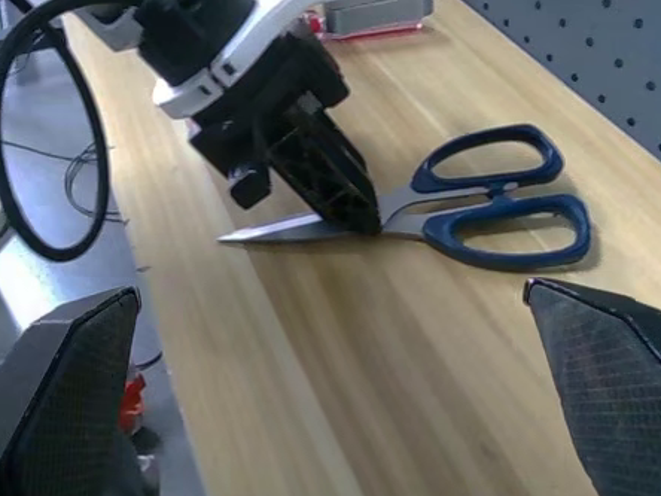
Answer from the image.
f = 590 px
the point at x=636, y=382 range from camera:
0.078 m
depth reading for the point at x=640, y=24:
0.377 m
viewer distance to the point at x=448, y=326:
0.283 m
the point at x=636, y=382 distance from the point at x=481, y=262:
0.228 m
dist the point at x=73, y=405 to the point at x=337, y=255:
0.242 m
the point at x=374, y=79 z distance from camera:
0.405 m
the point at x=481, y=262 camera range:
0.303 m
camera depth of the point at x=337, y=255:
0.311 m
